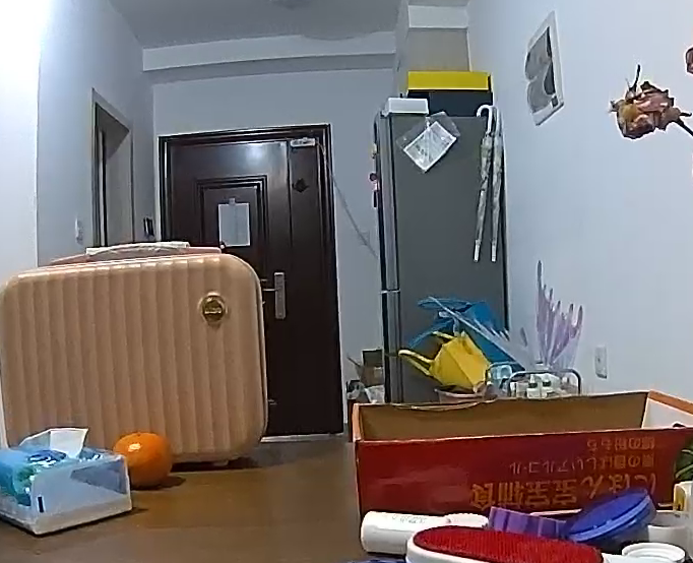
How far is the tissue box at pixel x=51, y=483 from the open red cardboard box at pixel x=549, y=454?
0.41 m or so.
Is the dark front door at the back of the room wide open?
No, it's closed.
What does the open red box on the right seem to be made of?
Cardboard
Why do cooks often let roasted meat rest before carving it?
Resting helps the meat hold on to its juices when it is cut.
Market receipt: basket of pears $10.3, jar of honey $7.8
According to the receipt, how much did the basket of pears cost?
$10.3
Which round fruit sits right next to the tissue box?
Orange
